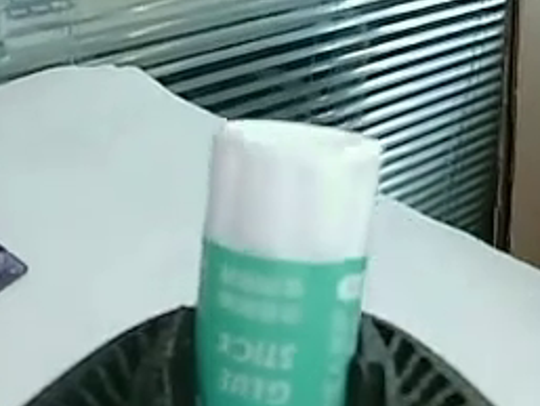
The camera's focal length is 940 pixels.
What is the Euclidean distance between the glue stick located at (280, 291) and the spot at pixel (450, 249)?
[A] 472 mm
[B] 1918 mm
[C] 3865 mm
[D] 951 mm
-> [A]
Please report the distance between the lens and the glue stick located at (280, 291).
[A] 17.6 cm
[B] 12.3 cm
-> [B]
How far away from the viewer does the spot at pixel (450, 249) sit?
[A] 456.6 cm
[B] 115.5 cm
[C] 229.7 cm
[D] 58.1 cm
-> [D]
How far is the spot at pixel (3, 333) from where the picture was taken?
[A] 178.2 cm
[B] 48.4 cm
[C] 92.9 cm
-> [B]
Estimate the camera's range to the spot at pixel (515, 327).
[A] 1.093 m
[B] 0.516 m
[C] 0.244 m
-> [B]
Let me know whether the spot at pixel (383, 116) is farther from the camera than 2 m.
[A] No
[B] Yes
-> [A]
